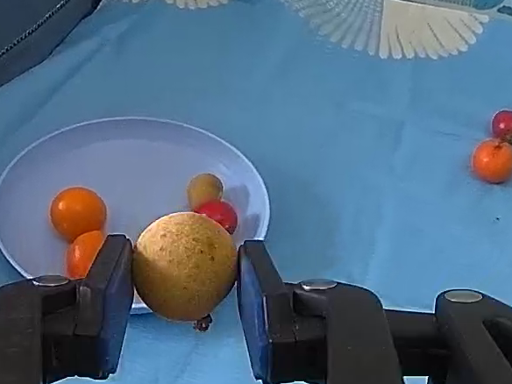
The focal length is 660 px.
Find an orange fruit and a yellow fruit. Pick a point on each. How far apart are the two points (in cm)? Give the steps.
Orange fruit: pixel (74, 210), depth ~ 43.5 cm
Yellow fruit: pixel (186, 258), depth ~ 12.8 cm
Gap in the image plane ~ 8.7 cm
Depth gap = 43.5 - 12.8 = 30.7 cm
Distance = sqrt(gap in the image plane**2 + depth gap**2) = sqrt(8.7**2 + 30.7**2) = 31.9 cm
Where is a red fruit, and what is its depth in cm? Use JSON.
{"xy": [508, 124], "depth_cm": 53.5}
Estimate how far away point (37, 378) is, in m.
0.071
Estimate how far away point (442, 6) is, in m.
0.718
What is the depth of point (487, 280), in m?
0.416
